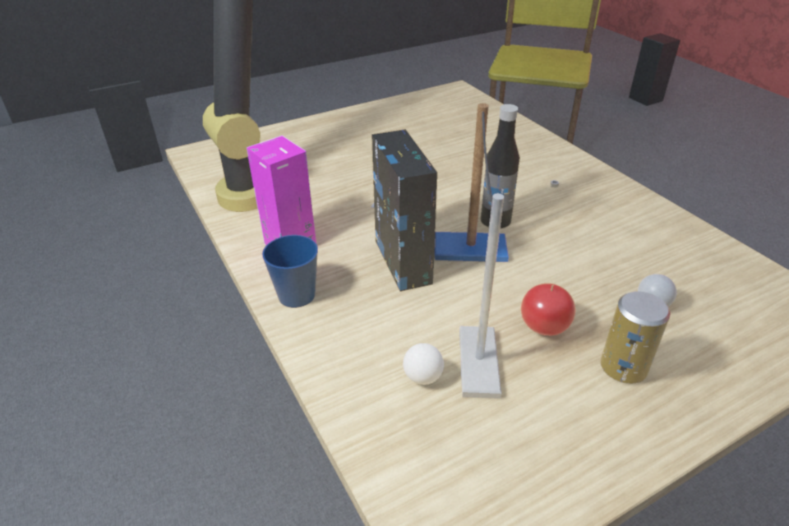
which is nearer, the can at pixel (634, 337) or the ball at pixel (659, 288)
can
I need to know which is nearer the camera, the spot at pixel (325, 52) or the spot at pixel (436, 279).
spot at pixel (436, 279)
Depth to the spot at pixel (635, 294), please. (in cm) Leave out the unit.
79.8
For this image, determine the depth of the box at pixel (404, 208). (in cm) Leave out the unit.
88.9
Distance of the spot at pixel (416, 146) from the lens, in cm? Leave out the unit.
92.9
Is the cup at pixel (296, 279) in front of the spot at pixel (657, 254), as seen from the camera?
yes
